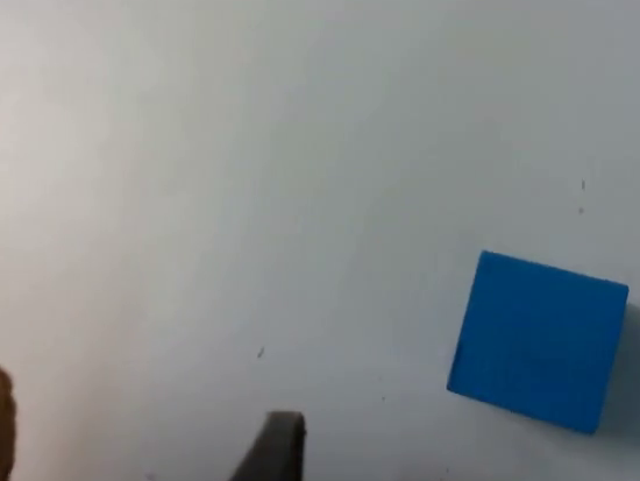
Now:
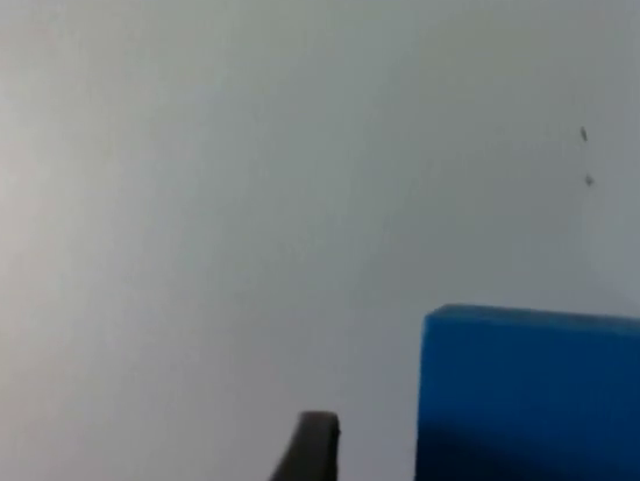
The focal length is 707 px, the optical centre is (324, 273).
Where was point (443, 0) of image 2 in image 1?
[524, 94]
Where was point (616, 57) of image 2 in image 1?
[619, 149]
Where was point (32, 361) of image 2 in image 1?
[215, 262]
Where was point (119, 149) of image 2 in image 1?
[301, 142]
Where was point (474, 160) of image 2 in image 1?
[524, 191]
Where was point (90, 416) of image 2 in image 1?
[247, 303]
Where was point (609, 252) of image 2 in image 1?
[593, 260]
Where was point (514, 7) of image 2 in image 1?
[566, 108]
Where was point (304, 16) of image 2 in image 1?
[437, 86]
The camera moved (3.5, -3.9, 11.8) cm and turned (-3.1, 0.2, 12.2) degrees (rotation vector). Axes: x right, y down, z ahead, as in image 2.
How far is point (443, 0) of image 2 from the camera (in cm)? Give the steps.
Match in image 1: (524, 94)
Lens distortion: small
Corrected for the turn = (524, 94) rotated by (3.1, -0.2, -12.2) degrees = (478, 14)
Disparity in x = 478 - 443 = 35 px
Pixels from centre = 478 - 324 = 154 px
Depth = (focal length × move right - pixels from centre × move ahead) / disparity = (707 × 3.5 - 154 × 11.8) / 35 = (2474.5 - 1817.2) / 35 = 657.3 / 35 = 18.8 cm
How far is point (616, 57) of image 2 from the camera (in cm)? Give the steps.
Match in image 1: (619, 149)
Lens distortion: small
Corrected for the turn = (619, 149) rotated by (3.1, -0.2, -12.2) degrees = (583, 49)
Disparity in x = 583 - 616 = -33 px
Pixels from centre = 583 - 324 = 259 px
Depth = (focal length × move right - pixels from centre × move ahead) / disparity = (707 × 3.5 - 259 × 11.8) / (-33) = (2474.5 - 3056.2) / (-33) = -581.7 / (-33) = 17.6 cm
